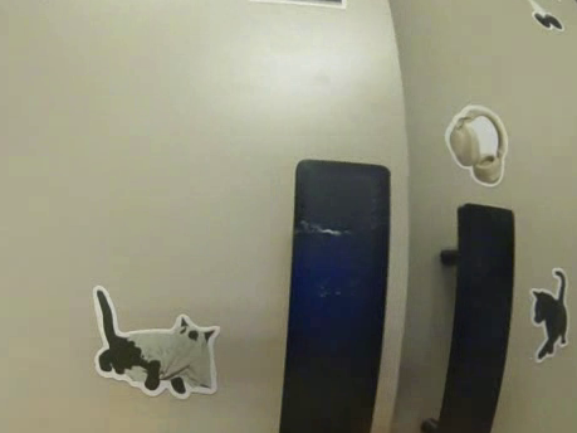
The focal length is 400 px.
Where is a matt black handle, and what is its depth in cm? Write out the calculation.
Location: (342, 189)
Edge pixels: (287, 344), (381, 351)
Size in pixels = sqrt((381 - 287)^2 + (351 - 344)^2) = 94 px
True size: about 2.8 cm
Distance = focal length * true size / size in pixels = 400 * 2.8 / 94 = 11.9 cm
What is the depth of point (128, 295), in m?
0.15
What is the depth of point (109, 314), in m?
0.15
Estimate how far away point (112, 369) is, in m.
0.14
